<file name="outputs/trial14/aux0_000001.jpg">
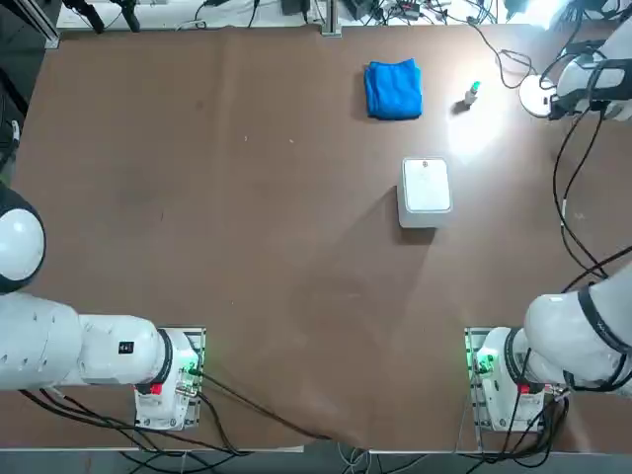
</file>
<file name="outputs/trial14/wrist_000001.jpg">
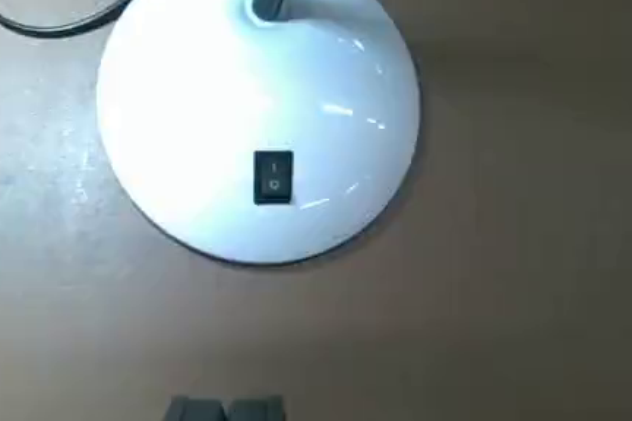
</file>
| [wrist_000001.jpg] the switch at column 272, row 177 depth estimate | 0.22 m |
